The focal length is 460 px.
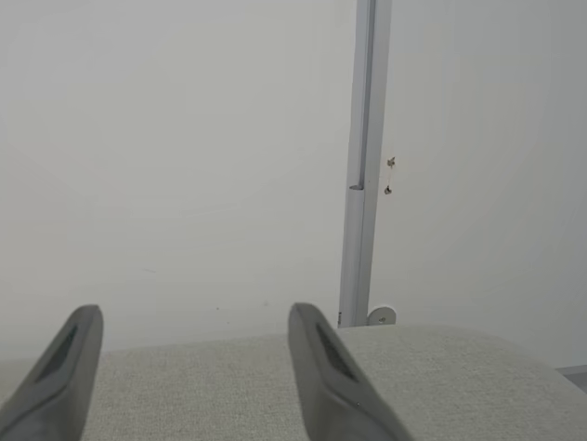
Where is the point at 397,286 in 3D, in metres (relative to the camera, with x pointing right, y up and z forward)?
(0.149, -0.097, 0.726)

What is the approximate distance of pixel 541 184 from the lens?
0.740m

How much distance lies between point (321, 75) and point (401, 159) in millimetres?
171

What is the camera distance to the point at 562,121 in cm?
71.6

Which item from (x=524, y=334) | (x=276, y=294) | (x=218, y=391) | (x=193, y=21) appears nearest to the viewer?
(x=218, y=391)

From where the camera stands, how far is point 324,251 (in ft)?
2.094

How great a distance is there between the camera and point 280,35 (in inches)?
20.77

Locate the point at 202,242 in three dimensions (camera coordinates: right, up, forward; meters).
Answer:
(-0.114, -0.028, 0.574)

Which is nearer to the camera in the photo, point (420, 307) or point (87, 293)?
point (87, 293)

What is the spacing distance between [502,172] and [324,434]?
69.4cm

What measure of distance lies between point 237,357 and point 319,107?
0.309 meters

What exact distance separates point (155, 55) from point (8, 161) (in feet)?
0.666

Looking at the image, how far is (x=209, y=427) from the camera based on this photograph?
328mm

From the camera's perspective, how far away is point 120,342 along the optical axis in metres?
0.577

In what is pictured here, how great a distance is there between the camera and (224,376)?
15.48 inches

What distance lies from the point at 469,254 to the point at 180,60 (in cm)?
50.1

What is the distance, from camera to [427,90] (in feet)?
2.095

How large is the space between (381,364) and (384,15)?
1.287 ft

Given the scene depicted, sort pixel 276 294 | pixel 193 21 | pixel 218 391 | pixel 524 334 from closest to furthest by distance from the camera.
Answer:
pixel 218 391
pixel 193 21
pixel 276 294
pixel 524 334

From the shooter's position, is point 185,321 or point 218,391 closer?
point 218,391

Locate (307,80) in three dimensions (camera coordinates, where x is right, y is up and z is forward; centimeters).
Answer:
(1.5, 16.1, 55.5)

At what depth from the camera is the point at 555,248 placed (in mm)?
787
